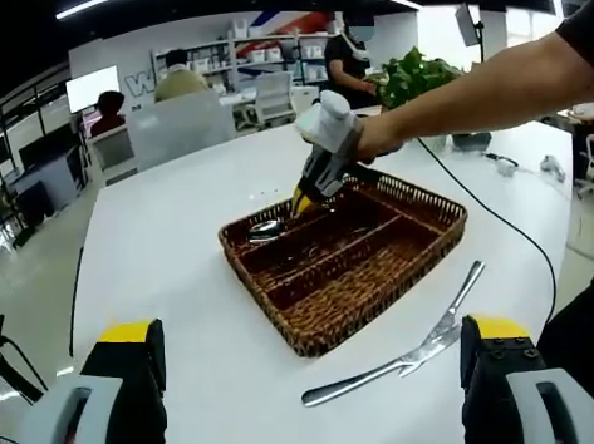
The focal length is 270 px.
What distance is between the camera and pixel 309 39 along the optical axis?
4.70 metres

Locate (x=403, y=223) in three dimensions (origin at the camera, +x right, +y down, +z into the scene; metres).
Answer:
(0.171, 0.004, 0.402)

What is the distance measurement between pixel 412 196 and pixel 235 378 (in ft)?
1.41

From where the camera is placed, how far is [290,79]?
105.88 inches

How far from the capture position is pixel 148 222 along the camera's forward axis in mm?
578

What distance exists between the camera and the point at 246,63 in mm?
4631

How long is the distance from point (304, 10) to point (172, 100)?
5407mm

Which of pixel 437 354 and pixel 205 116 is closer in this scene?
pixel 437 354

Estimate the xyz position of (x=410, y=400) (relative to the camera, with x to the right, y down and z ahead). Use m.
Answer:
(0.112, 0.183, 0.207)

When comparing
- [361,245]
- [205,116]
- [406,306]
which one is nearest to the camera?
[406,306]

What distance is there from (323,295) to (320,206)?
21.3 centimetres

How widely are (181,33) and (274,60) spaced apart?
2.06 m

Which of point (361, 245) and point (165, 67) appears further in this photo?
point (165, 67)

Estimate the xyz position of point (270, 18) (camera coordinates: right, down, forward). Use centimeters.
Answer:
(-58.5, -423.5, 432.2)

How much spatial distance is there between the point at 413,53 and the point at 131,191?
1104 millimetres

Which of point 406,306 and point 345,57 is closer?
point 406,306

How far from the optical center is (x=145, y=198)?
27.75 inches

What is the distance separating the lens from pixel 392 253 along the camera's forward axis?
0.39 m

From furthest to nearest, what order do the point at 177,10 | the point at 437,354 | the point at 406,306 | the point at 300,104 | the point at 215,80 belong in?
the point at 215,80
the point at 177,10
the point at 300,104
the point at 406,306
the point at 437,354

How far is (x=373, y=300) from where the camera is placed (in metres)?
0.29

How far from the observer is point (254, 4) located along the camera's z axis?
3.95 meters

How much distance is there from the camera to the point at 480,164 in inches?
25.00

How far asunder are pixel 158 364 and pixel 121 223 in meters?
0.65
